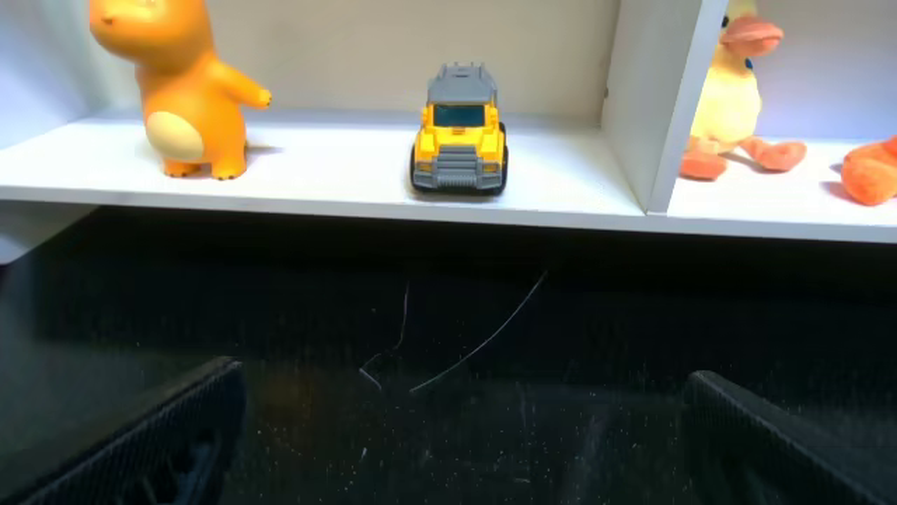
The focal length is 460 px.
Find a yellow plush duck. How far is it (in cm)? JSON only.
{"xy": [730, 104], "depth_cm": 31.7}
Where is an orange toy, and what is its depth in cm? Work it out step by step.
Pixel: (871, 163)
Edges: (868, 145), (868, 204)
Size in pixels = 204 - 145 = 59 px
True size: about 3.7 cm
Depth = focal length * true size / size in pixels = 460 * 3.7 / 59 = 28.8 cm
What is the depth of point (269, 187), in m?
0.324
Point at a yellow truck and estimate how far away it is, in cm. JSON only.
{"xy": [459, 153], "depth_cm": 27.5}
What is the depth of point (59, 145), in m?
0.405
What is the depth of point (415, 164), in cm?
28.5
